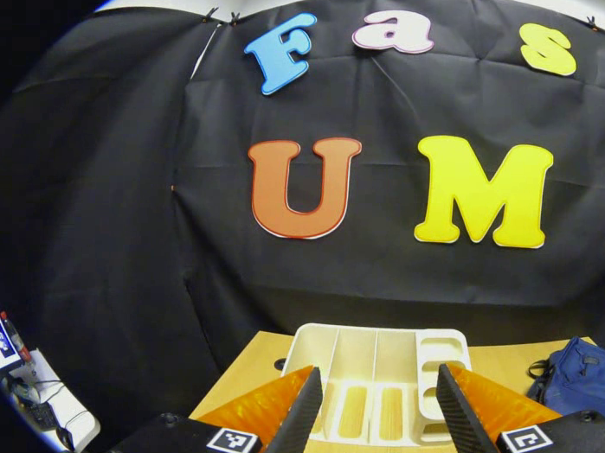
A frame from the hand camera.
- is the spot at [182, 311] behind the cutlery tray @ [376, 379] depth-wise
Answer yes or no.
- Yes
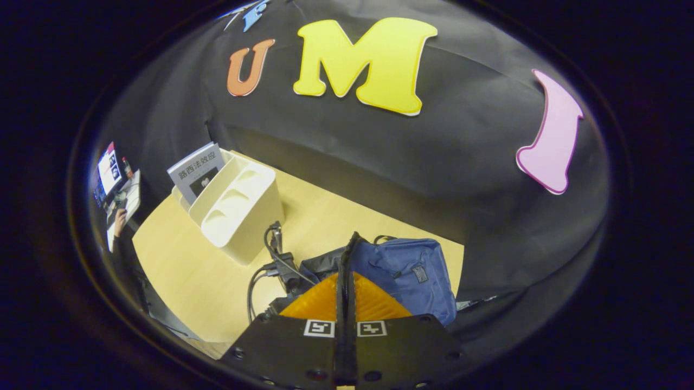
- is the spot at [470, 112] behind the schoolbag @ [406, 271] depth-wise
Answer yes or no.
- No
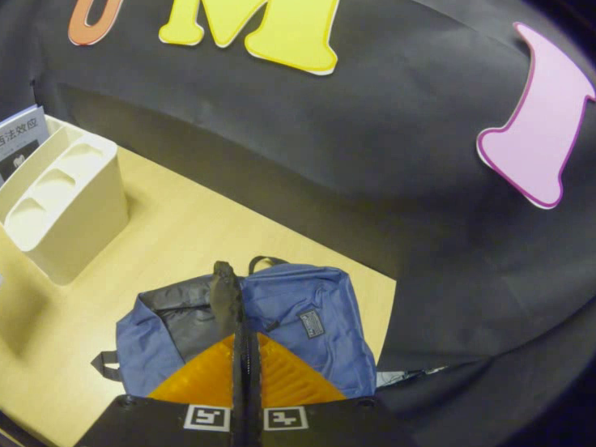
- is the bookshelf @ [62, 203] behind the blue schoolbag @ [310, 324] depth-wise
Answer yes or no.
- No
